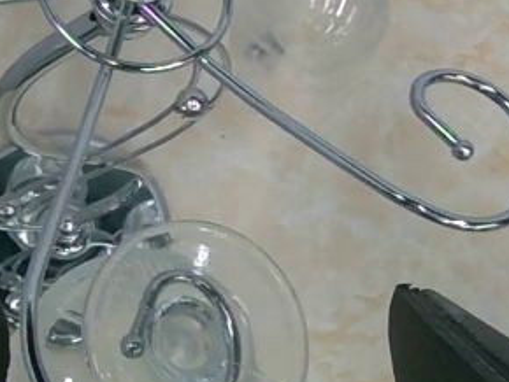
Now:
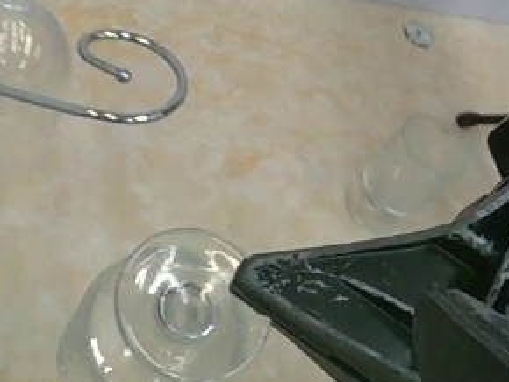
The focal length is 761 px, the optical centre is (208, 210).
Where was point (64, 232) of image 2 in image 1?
[289, 189]
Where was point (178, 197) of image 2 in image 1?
[423, 181]
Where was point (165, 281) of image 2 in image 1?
moved
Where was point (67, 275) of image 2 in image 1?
[280, 239]
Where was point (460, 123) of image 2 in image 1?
out of view
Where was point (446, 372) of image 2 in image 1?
on the gripper
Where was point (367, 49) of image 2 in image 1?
out of view
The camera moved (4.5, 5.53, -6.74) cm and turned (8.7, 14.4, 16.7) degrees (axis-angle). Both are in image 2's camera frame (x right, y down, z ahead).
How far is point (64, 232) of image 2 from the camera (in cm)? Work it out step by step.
Same point in image 1: (289, 189)
Lens distortion: small
With the camera's turn undone = (289, 189) rotated by (-8.7, -14.4, -16.7) degrees = (106, 310)
Disparity in y = 310 − 232 = 78 px
Pixels from centre = 310 − 210 = 100 px
Depth = (focal length × move down − pixels from centre × move ahead) / disparity = (761 × 5.53 − 100 × (-6.74)) / 78 = (4208.33 − (-674)) / 78 = 4882.33 / 78 = 62.6 cm
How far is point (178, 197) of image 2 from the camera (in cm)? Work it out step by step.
Same point in image 1: (423, 181)
Lens distortion: small
With the camera's turn undone = (423, 181) rotated by (-8.7, -14.4, -16.7) degrees = (229, 263)
Disparity in y = 263 − 197 = 66 px
Pixels from centre = 263 − 210 = 53 px
Depth = (focal length × move down − pixels from centre × move ahead) / disparity = (761 × 5.53 − 53 × (-6.74)) / 66 = (4208.33 − (-357.22)) / 66 = 4565.55 / 66 = 69.2 cm
